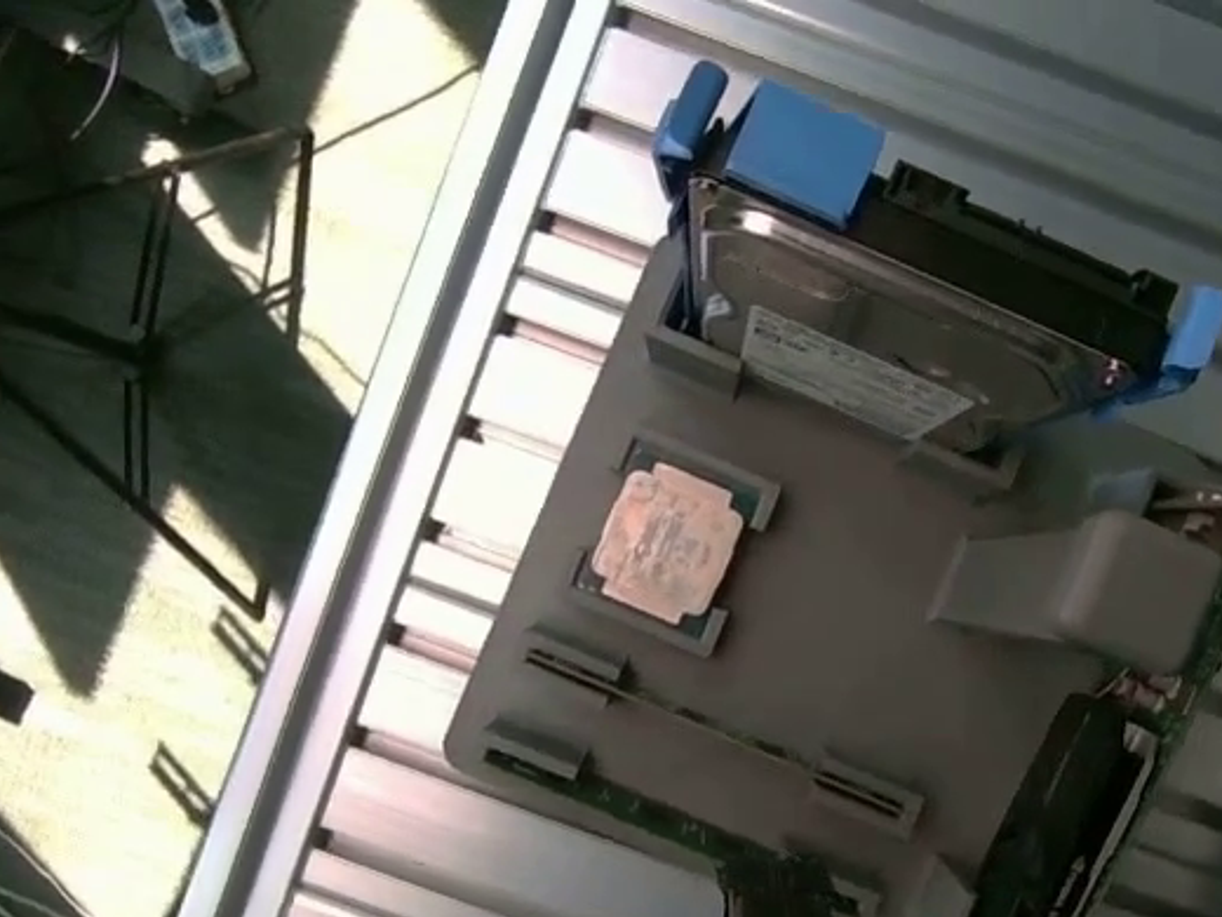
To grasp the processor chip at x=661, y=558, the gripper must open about 4.3 cm.
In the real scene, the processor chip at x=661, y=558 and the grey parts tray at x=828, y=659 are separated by 7.0 cm, point to point.
